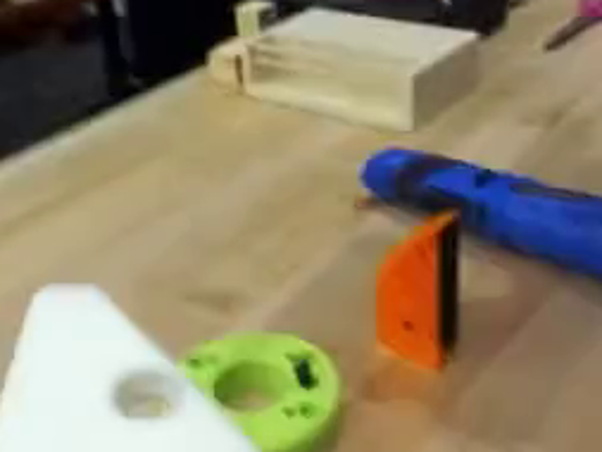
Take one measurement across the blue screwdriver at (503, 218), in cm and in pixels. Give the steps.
Real size ≈ 4.1 cm
Opposite edges: (496, 241), (517, 178)
Apparent size = √((517 − 496)² + (241 − 178)²) = 66 px
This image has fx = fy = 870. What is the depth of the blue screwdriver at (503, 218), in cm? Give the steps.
Distance = focal length × real size / apparent size = 870 × 4.1 / 66 = 54.0 cm
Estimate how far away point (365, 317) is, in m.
0.497
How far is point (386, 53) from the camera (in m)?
0.737
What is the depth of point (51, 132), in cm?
282.9
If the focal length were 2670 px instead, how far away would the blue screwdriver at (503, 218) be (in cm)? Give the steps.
Distance = focal length × real size / apparent size = 2670 × 4.1 / 66 = 165.9 cm
